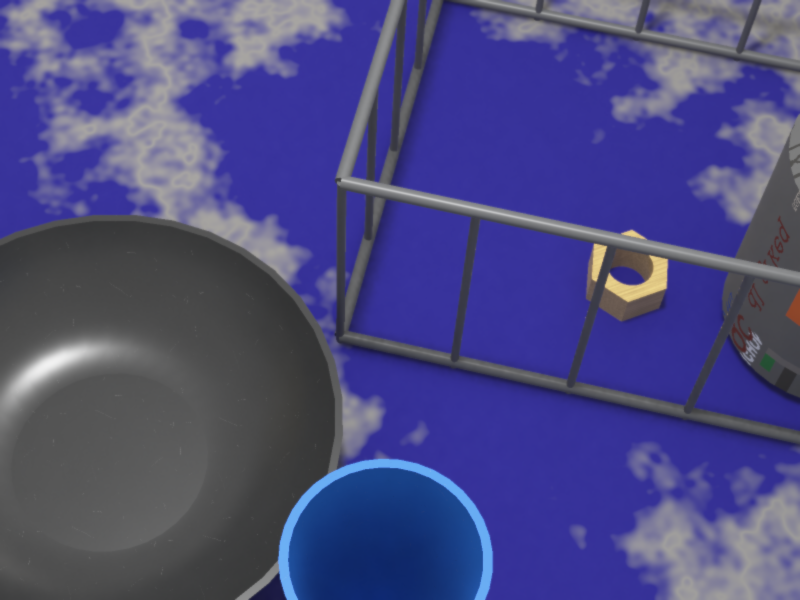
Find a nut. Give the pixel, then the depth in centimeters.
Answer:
(628, 295), 62.0 centimeters

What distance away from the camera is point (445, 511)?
0.481 meters

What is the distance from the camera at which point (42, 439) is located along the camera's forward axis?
1.934 feet

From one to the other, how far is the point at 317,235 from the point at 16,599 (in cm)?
20.5

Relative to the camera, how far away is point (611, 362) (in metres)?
0.623

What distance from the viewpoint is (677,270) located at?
2.126 feet

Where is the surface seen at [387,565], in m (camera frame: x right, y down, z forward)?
(-0.005, 0.097, 0.531)

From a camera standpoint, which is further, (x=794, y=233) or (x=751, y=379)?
(x=751, y=379)

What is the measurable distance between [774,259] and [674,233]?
0.096m

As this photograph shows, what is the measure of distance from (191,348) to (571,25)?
25.4 centimetres

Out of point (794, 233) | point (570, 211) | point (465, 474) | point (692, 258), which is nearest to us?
point (692, 258)

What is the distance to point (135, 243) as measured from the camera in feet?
1.988

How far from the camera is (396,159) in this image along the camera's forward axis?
66.7 cm

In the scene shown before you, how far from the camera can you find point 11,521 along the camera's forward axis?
57.1 cm

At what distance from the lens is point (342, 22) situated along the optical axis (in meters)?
0.714

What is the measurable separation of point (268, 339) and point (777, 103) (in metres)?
0.279

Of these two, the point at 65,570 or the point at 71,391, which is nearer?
the point at 65,570

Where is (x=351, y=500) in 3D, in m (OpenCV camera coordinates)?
(-0.016, 0.067, 0.487)
